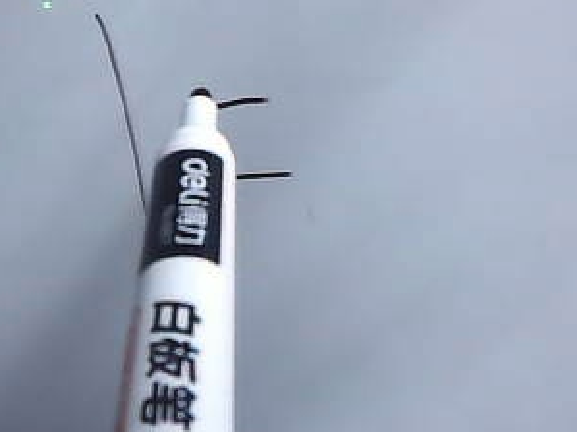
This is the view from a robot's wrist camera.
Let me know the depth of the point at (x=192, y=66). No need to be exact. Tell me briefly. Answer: From the viewpoint of this photo, the point at (x=192, y=66) is 279mm away.
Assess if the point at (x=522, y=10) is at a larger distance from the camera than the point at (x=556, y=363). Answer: No
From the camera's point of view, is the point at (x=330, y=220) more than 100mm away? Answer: Yes
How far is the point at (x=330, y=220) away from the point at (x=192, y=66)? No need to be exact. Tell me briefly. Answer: The point at (x=192, y=66) lies at a distance from the point at (x=330, y=220) of about 71mm.
